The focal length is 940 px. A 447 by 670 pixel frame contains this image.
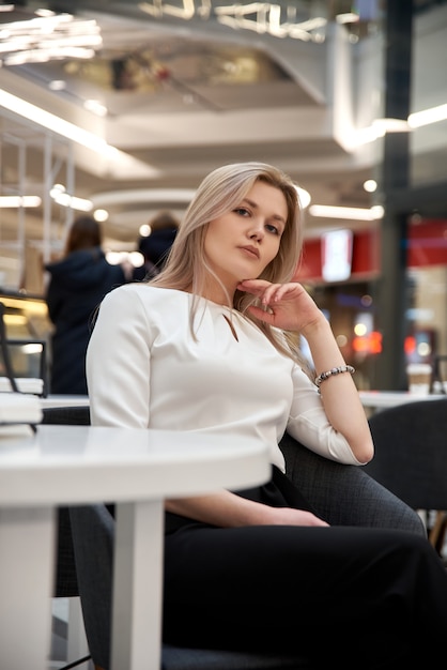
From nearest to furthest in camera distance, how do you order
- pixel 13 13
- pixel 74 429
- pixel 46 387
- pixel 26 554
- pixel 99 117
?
pixel 26 554 → pixel 74 429 → pixel 46 387 → pixel 13 13 → pixel 99 117

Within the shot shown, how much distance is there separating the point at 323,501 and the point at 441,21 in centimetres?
722

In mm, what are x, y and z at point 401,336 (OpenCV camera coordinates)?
(1597, 14, 8445)

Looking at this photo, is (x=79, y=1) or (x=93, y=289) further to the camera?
(x=79, y=1)

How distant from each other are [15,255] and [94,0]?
7.01 feet

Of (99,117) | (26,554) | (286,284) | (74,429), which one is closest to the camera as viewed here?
(26,554)

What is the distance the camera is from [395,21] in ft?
27.8

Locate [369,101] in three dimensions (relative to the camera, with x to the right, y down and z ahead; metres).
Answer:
(1.64, -2.63, 10.59)

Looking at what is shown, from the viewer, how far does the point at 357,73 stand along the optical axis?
34.2 feet

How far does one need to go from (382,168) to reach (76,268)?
465 centimetres

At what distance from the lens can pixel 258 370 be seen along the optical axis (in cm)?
167

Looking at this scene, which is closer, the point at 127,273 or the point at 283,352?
the point at 283,352

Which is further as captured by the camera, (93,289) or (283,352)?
(93,289)

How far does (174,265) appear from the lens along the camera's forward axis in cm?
185

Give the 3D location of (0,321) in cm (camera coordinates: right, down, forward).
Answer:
(-32, -2, 135)

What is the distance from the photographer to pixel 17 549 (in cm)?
93

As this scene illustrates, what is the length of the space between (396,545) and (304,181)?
11385mm

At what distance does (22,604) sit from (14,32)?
7.01 meters

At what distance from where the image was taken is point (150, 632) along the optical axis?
1.02 metres

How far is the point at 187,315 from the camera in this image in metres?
1.72

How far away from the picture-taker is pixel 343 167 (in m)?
11.4

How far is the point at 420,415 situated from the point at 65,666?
4.16ft

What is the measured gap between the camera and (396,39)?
8461 millimetres
